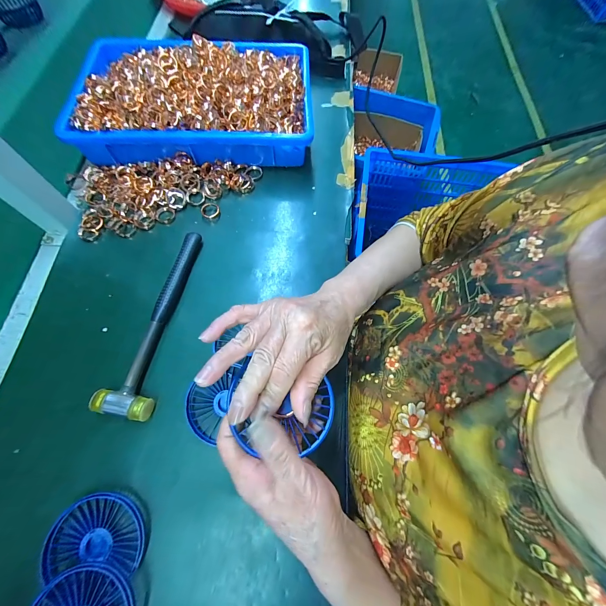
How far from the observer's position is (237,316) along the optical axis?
0.240 meters

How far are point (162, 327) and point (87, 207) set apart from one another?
0.228m

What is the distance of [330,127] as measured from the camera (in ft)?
1.637

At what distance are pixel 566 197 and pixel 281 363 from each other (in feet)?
0.714

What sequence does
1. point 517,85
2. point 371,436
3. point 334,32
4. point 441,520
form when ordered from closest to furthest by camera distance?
point 441,520
point 371,436
point 334,32
point 517,85

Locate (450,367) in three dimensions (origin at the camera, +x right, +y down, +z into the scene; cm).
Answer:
(10.7, 4.6, 19.7)

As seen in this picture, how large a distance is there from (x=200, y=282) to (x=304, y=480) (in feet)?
0.886

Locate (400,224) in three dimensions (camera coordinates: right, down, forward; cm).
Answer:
(12.6, -10.2, 35.5)

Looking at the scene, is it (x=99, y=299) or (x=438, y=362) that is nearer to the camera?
(x=438, y=362)

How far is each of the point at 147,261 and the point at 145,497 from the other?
28.3 centimetres

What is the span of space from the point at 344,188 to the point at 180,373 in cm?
36.3

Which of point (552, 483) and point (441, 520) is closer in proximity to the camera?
point (552, 483)

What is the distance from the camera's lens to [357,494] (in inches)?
9.60

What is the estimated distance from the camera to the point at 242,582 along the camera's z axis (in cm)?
26.1

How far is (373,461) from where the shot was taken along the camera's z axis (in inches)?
9.16

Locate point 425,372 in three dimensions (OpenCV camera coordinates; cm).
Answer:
(9.6, 5.4, 21.3)

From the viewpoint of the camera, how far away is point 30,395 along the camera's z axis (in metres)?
0.315

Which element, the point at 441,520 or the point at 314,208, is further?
the point at 314,208

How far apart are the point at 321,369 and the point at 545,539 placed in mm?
150

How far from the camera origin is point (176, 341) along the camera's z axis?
338 mm

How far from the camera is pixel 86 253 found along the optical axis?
1.257 feet

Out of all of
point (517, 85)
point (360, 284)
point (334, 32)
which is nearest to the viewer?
point (360, 284)

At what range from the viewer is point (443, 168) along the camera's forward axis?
3.172ft
